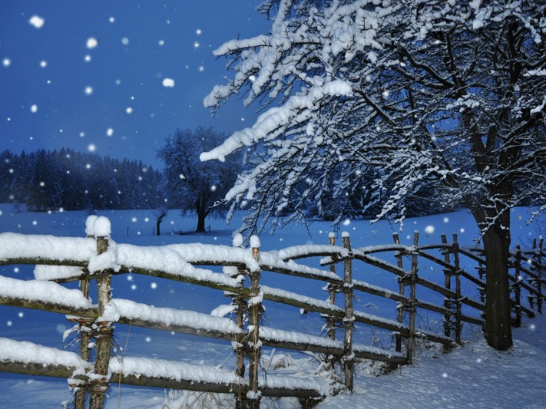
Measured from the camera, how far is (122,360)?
8.70ft

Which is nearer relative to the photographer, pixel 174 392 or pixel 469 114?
pixel 174 392

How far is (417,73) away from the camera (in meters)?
5.80

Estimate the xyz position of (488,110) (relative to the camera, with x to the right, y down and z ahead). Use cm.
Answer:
(282, -124, 480)

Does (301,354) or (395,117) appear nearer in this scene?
(395,117)

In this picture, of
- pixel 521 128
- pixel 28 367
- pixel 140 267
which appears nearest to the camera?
pixel 28 367

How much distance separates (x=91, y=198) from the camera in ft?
244

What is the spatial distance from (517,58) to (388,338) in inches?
218

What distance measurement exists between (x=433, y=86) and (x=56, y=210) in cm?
6700

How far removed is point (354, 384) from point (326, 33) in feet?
14.1

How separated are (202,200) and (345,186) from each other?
3101 cm

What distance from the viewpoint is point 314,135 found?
14.9 ft

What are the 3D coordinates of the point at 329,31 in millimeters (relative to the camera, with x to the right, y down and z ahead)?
(632, -1940, 4176)

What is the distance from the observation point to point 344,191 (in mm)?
7202

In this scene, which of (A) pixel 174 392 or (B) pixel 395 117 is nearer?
(A) pixel 174 392

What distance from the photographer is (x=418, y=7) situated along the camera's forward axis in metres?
4.27

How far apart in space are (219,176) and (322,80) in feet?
110

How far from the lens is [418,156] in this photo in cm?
487

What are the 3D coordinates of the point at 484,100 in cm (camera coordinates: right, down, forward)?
(249, -122, 431)

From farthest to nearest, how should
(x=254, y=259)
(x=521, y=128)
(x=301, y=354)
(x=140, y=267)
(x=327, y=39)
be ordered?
(x=301, y=354) > (x=521, y=128) > (x=327, y=39) > (x=254, y=259) > (x=140, y=267)

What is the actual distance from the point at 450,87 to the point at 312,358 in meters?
4.59

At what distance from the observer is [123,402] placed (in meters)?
3.92

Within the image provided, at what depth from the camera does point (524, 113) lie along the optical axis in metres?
5.25
